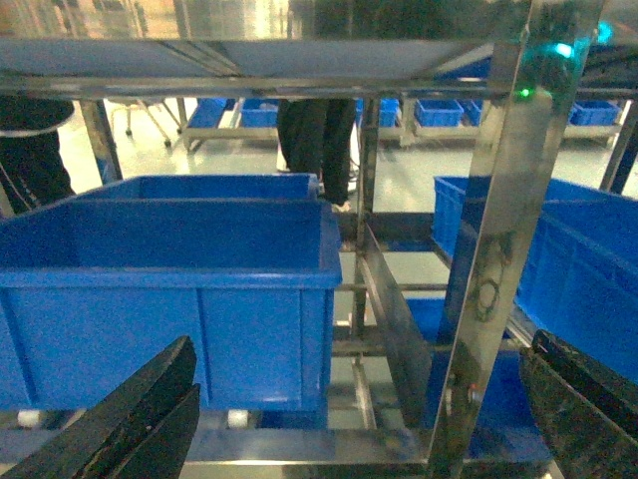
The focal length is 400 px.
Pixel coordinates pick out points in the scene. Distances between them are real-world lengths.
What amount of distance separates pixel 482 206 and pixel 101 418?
249 millimetres

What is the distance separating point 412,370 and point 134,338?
1.153ft

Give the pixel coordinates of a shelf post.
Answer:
(499, 230)

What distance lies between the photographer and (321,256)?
16.57 inches

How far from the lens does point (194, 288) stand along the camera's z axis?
0.383 meters

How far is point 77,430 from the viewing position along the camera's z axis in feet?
0.231

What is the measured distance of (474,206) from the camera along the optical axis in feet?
0.912

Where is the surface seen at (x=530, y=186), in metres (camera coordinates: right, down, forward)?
(0.127, -0.040, 0.253)

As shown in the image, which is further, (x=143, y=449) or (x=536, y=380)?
(x=536, y=380)

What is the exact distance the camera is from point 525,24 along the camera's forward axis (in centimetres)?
21.0

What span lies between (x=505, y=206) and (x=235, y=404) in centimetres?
33.9

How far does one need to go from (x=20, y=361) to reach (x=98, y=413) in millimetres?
441

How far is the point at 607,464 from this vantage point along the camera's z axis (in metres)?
0.076

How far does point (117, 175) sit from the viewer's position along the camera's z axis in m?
1.010

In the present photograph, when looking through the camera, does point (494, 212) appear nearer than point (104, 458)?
No

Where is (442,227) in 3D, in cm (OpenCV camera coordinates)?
(28.0, -5.6, 99.8)

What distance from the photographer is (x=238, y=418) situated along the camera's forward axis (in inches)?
17.45

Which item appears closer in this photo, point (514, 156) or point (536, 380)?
point (536, 380)
